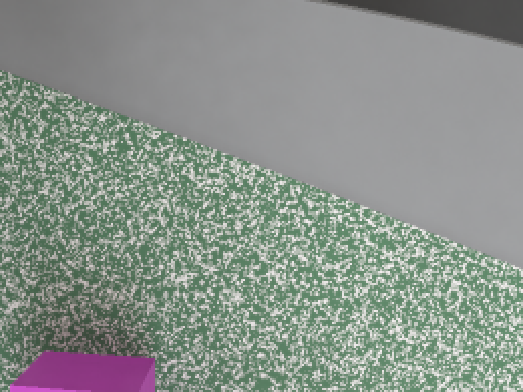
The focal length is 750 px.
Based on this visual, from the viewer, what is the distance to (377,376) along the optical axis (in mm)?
355

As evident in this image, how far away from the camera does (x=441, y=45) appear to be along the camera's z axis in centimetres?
34.6

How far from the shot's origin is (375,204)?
13.83 inches

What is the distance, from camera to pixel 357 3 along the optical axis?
3.712 feet
